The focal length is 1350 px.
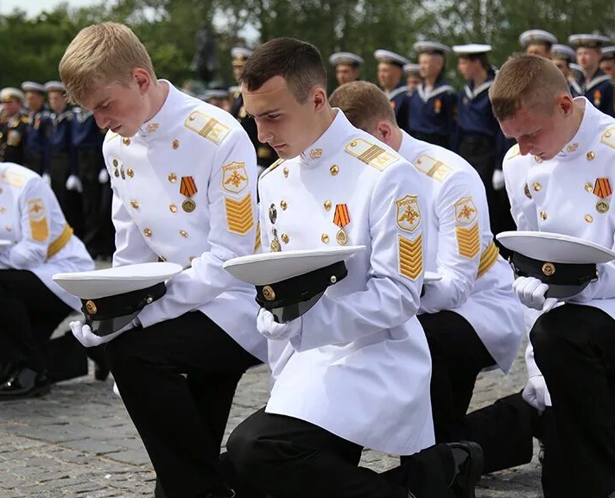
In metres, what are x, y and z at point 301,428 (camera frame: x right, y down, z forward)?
(-0.02, 0.57, 4.25)

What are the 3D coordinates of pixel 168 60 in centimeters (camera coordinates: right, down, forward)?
(-498, -672, 4825)

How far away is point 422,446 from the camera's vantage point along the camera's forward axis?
4.52 meters

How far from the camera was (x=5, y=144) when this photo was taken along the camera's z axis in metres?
20.6

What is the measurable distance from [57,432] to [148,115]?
258 centimetres

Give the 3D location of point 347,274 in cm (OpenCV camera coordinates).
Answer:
(13, 8, 433)

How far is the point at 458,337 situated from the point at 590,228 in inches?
31.4

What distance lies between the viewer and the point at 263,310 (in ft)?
14.0

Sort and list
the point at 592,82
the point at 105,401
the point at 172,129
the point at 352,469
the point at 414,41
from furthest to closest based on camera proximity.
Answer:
1. the point at 414,41
2. the point at 592,82
3. the point at 105,401
4. the point at 172,129
5. the point at 352,469

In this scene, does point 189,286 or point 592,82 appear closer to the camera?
point 189,286

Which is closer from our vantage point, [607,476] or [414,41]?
[607,476]

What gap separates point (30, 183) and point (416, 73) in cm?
904

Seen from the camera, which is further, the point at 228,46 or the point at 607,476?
the point at 228,46

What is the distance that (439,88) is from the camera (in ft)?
46.4

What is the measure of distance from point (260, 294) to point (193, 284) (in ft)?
2.30

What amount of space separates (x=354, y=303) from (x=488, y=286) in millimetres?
1749

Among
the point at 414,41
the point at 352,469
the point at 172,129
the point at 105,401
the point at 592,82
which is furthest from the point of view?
the point at 414,41

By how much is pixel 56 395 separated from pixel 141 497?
9.42 ft

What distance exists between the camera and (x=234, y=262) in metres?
4.02

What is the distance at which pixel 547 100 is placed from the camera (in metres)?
4.96

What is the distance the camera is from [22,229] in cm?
852

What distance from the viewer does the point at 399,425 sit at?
435 centimetres

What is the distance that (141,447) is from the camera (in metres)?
6.57
